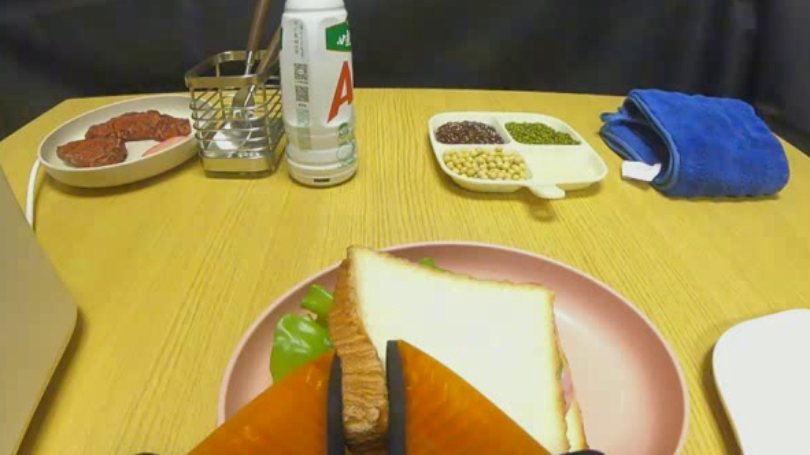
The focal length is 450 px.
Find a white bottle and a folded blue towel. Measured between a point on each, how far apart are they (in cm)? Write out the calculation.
White bottle: pixel (317, 77), depth ≈ 33.5 cm
Folded blue towel: pixel (696, 141), depth ≈ 34.4 cm
Offset across the image ≈ 35.5 cm
Depth offset = 34.4 − 33.5 = 0.9 cm
Total distance = √(offset across the image² + depth offset²) = √(35.5² + 0.9²) = 35.5 cm
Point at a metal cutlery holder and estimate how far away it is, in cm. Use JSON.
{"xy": [235, 113], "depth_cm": 38.5}
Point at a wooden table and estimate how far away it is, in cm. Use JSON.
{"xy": [166, 243], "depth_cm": 31.1}
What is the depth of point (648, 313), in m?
0.236
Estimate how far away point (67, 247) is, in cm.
29.7
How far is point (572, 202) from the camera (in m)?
0.362
